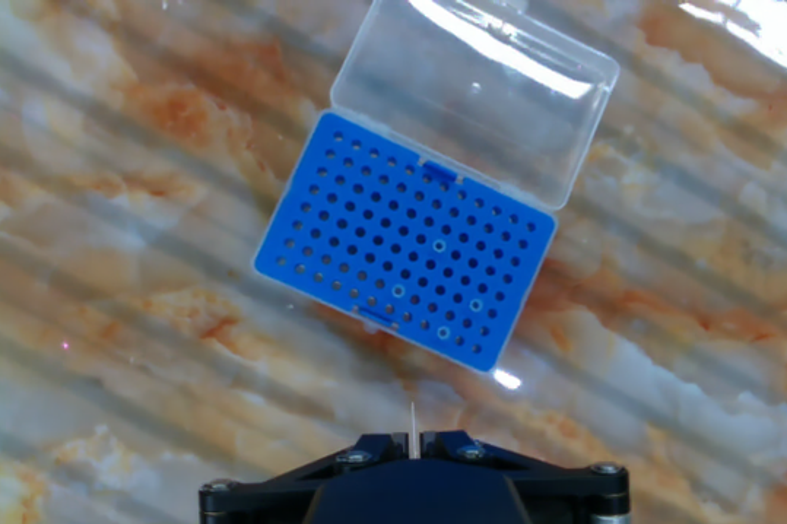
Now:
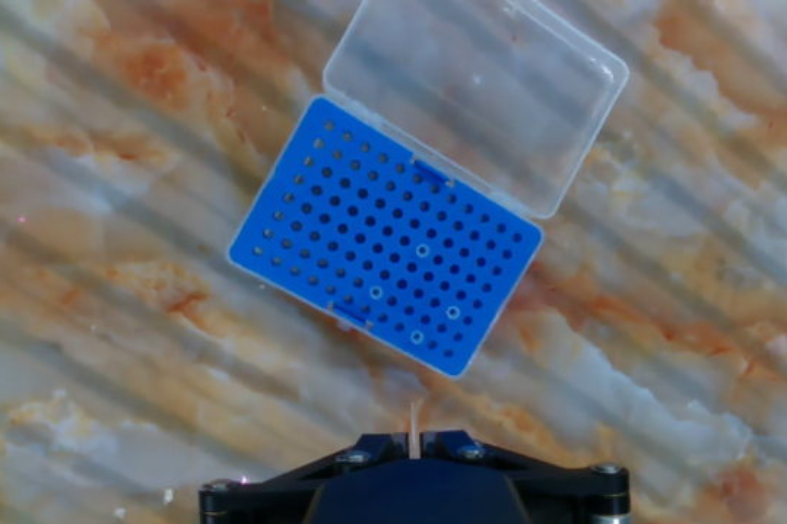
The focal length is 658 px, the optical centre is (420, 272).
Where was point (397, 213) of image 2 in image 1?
[411, 213]
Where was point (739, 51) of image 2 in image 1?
[725, 42]
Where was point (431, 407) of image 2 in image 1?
[470, 418]
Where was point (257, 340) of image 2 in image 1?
[289, 361]
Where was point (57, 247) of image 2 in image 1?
[96, 284]
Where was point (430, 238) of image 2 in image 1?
[445, 234]
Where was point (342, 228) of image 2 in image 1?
[359, 231]
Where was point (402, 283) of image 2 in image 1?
[423, 281]
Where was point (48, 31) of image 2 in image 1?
[84, 89]
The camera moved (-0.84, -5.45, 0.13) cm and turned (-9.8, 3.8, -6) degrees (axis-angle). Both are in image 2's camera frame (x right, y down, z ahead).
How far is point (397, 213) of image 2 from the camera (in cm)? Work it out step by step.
In image 1: (411, 213)
Lens distortion: small
Corrected for the turn = (411, 213) rotated by (9.8, -3.8, 6) degrees = (379, 93)
Shift in y = 93 - 213 = -120 px
Pixels from centre = 93 - 272 = -179 px
Depth = (focal length × move down - pixels from centre × move ahead) / shift = (658 × (-5.45) - (-179) × 0.13) / (-120) = (-3586.1 - (-23.27)) / (-120) = -3562.83 / (-120) = 29.7 cm
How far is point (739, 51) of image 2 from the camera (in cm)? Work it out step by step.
In image 1: (725, 42)
Lens distortion: small
Corrected for the turn = (725, 42) rotated by (9.8, -3.8, 6) degrees = (723, -50)
Shift in y = -50 - 51 = -101 px
Pixels from centre = -50 - 272 = -322 px
Depth = (focal length × move down - pixels from centre × move ahead) / shift = (658 × (-5.45) - (-322) × 0.13) / (-101) = (-3586.1 - (-41.86)) / (-101) = -3544.24 / (-101) = 35.1 cm
